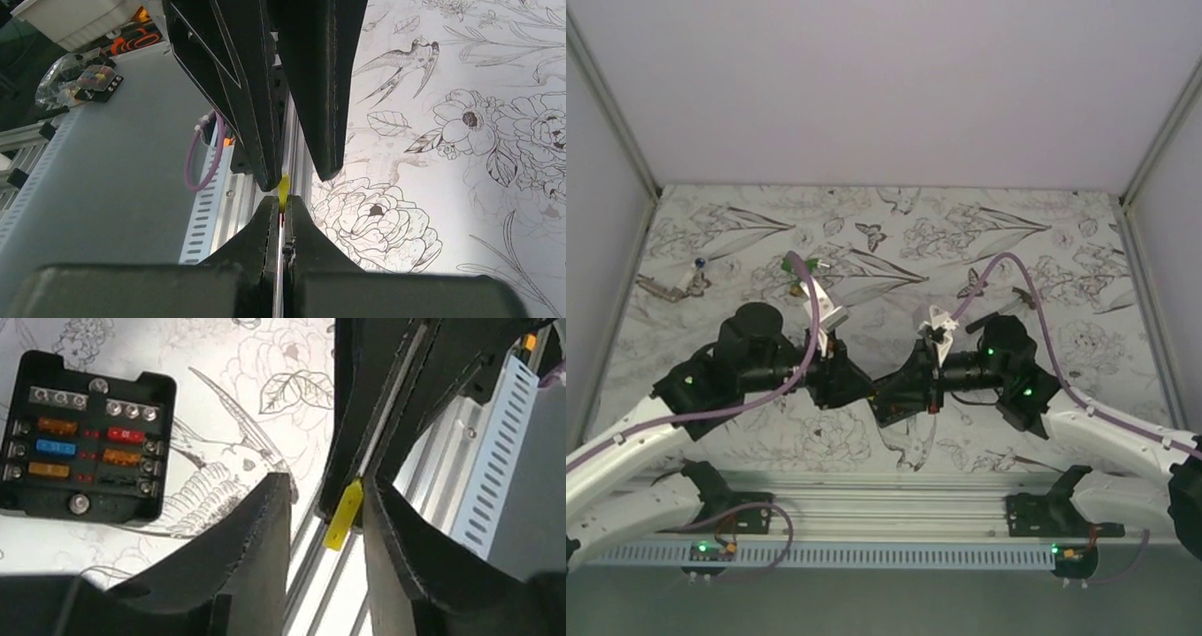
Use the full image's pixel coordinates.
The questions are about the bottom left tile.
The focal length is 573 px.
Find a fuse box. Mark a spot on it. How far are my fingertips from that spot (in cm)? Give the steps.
Where the fingertips would meet: pixel (307, 484), depth ≈ 15.0 cm
Fuse box: pixel (84, 441), depth ≈ 31.8 cm
Forward = object depth - fingertip depth = 31.8 - 15.0 = 16.8 cm
Right of the fingertips ≈ -13.2 cm
Down from the fingertips ≈ -0.4 cm
Distance = √(forward² + right² + down²) = √(16.8² + (-13.2)² + (-0.4)²) = 21.4 cm
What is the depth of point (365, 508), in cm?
13.9
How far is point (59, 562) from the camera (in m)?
0.319
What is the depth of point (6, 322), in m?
0.340
